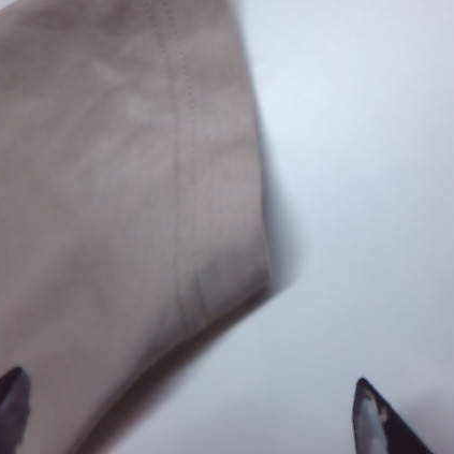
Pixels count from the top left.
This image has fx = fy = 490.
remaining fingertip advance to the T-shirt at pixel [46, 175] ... 9.3 centimetres
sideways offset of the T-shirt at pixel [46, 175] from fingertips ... 6.2 centimetres to the left
